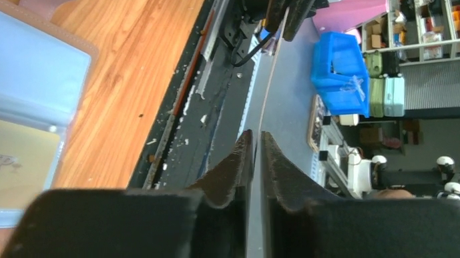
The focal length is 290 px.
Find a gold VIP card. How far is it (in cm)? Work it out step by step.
Location: (13, 148)
Edge pixels: (15, 124), (15, 209)
Size in the image = 209 − 124 = 85 px
Real size ≈ 5.7 cm
Distance from the camera = focal length × real size / size in the image = 290 × 5.7 / 85 = 19.4 cm
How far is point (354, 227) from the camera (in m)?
0.031
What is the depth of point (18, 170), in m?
0.194
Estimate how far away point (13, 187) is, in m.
0.191
